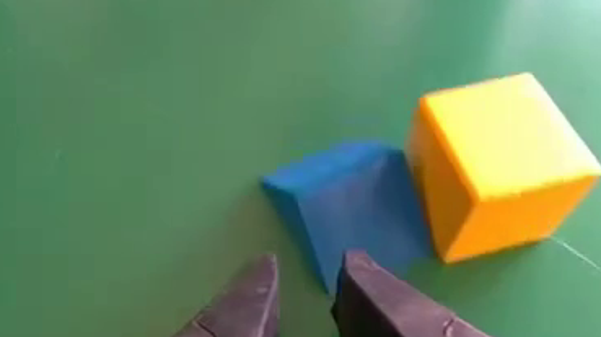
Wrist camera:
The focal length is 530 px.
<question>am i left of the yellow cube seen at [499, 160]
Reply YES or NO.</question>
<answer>YES</answer>
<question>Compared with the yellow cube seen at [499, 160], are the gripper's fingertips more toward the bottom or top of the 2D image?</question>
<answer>The gripper's fingertips are closer to the bottom edge than the yellow cube seen at [499, 160].</answer>
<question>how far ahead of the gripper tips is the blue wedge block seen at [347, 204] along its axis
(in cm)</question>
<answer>Close to 2 centimeters.</answer>
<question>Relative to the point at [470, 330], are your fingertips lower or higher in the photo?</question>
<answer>The fingertips are higher in the photo.</answer>
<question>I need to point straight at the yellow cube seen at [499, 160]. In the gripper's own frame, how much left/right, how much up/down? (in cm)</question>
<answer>It's 4 centimeters right and 2 centimeters up.</answer>
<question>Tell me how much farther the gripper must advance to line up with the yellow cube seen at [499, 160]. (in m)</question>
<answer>It's 0.01 meters.</answer>
